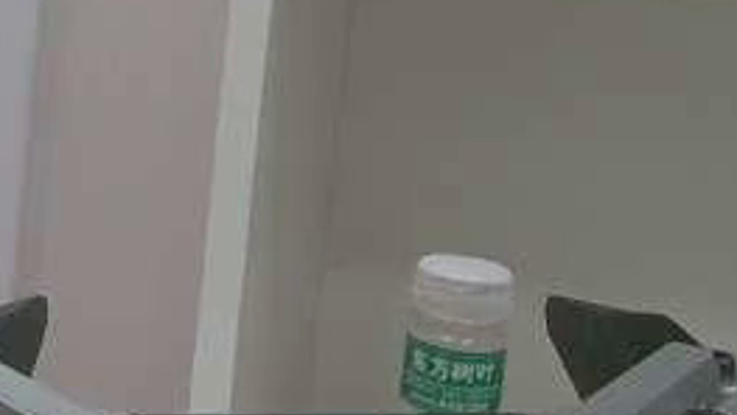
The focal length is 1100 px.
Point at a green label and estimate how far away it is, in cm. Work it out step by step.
Position in the image: (446, 379)
Endpoints: (401, 371), (500, 387)
Apparent size = √((500 − 401)² + (387 − 371)²) = 100 px
Actual size ≈ 4.0 cm
Distance = focal length × actual size / apparent size = 1100 × 4.0 / 100 = 44.0 cm
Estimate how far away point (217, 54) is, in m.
0.73
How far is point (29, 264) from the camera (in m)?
0.76
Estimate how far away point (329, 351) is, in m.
0.71
